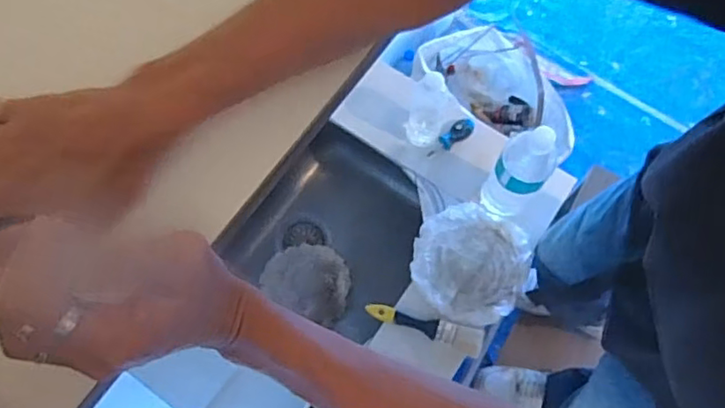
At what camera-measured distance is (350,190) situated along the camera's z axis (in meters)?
1.25

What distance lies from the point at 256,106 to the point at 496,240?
0.69 meters

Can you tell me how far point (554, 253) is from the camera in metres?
0.94

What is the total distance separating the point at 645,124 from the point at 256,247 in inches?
57.62

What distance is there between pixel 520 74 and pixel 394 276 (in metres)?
0.59

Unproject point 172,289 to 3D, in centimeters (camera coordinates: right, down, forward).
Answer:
(-9.1, 4.1, 28.5)

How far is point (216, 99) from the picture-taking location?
359 millimetres

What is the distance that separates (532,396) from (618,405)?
2.188ft

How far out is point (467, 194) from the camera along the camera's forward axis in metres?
1.01

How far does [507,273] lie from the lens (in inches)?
37.71

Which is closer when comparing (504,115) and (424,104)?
(424,104)

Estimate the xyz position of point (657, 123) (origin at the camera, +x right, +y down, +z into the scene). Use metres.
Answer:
(1.004, -0.273, 2.017)

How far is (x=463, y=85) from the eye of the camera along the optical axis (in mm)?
1468

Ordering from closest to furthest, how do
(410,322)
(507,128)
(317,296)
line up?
(410,322)
(317,296)
(507,128)

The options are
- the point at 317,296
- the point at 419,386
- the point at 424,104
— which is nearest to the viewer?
the point at 419,386

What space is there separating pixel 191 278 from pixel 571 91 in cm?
201.2

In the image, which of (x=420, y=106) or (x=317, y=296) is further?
(x=317, y=296)

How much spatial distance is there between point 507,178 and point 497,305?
218mm

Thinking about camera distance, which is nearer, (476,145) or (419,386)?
(419,386)

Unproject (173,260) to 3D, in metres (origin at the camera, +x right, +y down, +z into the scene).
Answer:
(-0.092, 0.027, 0.289)

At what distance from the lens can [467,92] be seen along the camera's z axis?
147.7 centimetres

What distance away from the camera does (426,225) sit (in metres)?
1.00

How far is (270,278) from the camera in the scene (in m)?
1.23
